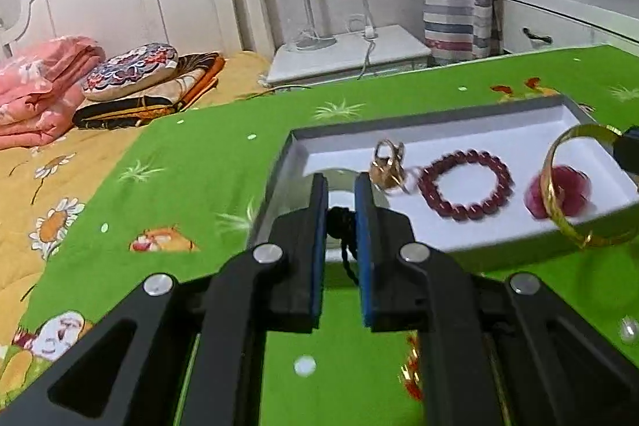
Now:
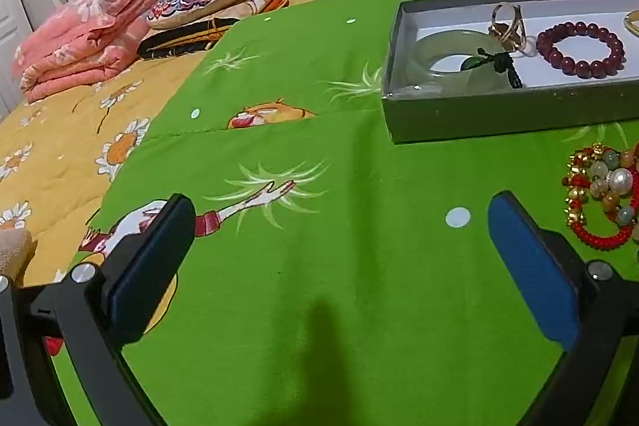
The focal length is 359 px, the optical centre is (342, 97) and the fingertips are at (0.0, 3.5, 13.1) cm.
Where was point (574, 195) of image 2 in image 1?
[413, 355]
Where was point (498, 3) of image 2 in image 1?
[382, 137]
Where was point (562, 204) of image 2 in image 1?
[402, 362]
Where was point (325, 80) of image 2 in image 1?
[214, 211]
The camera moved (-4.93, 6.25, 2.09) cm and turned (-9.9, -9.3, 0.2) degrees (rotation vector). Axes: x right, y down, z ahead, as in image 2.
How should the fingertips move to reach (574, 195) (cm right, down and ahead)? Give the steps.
Match in image 1: (413, 355)
Lens distortion: too large to triangulate
Estimated depth ≈ 14.4 cm
Right of the camera ≈ 11.4 cm
Down from the camera ≈ 4.8 cm
From the fingertips = (right, down, depth) - fingertips = (11.4, 4.8, 14.4) - (0.0, 3.5, 13.1) = (11.4, 1.3, 1.3) cm
Would closing now pinch that exact spot? no
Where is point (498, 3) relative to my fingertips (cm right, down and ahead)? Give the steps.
Match in image 1: (382, 137)
Lens distortion: too large to triangulate
Estimated depth ≈ 31.3 cm
Right of the camera ≈ 15.1 cm
Down from the camera ≈ -9.0 cm
From the fingertips = (right, down, depth) - fingertips = (15.1, -9.0, 31.3) - (0.0, 3.5, 13.1) = (15.1, -12.5, 18.2) cm
Would closing now pinch that exact spot? no
